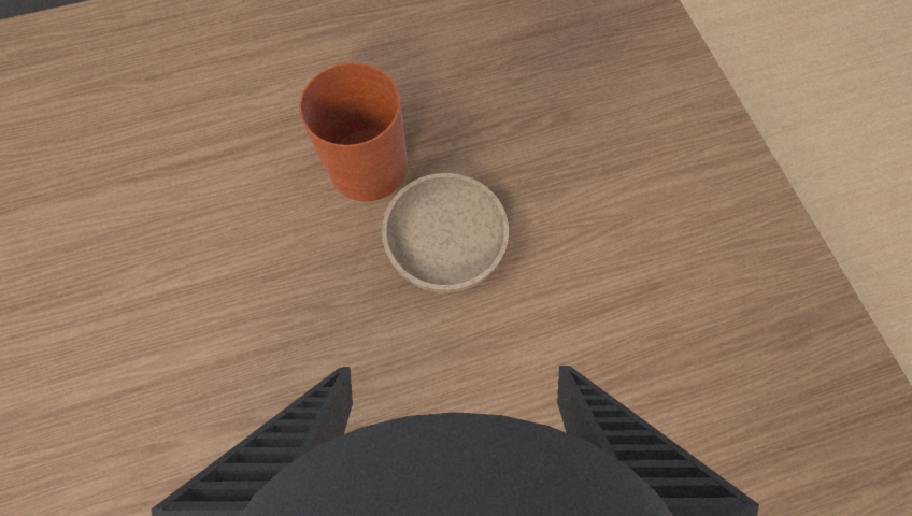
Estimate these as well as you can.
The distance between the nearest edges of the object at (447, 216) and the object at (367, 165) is 1.2 centimeters.
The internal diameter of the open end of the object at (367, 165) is 5.8 centimeters.
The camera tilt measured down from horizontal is 70 deg.
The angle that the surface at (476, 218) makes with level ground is 0 deg.
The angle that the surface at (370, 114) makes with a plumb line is 1 deg.
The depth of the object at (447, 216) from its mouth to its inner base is 1.7 centimeters.
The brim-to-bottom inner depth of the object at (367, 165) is 6.9 centimeters.
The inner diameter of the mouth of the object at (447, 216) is 7.7 centimeters.
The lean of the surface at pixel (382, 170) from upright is 1 deg.
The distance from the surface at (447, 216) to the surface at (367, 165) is 6.9 centimeters.
